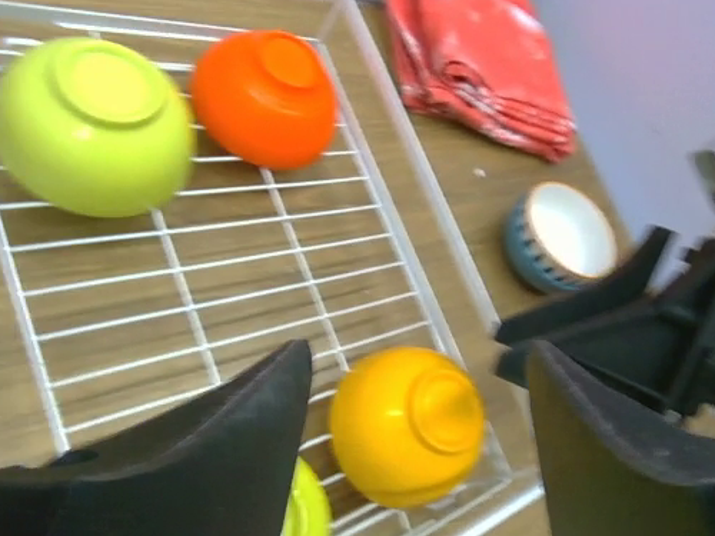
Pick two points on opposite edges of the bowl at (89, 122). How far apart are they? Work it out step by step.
Actual size ~ 10.0 cm
Opposite edges: (92, 39), (92, 216)
Size in pixels = 216 - 39 = 177 px
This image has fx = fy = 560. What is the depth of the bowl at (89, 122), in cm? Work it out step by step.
Distance = focal length * actual size / size in pixels = 560 * 10.0 / 177 = 31.6 cm
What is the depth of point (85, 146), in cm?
31.0
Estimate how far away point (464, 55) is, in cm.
57.1
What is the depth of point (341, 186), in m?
0.506
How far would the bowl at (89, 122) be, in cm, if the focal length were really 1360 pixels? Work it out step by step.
Distance = focal length * actual size / size in pixels = 1360 * 10.0 / 177 = 76.8 cm
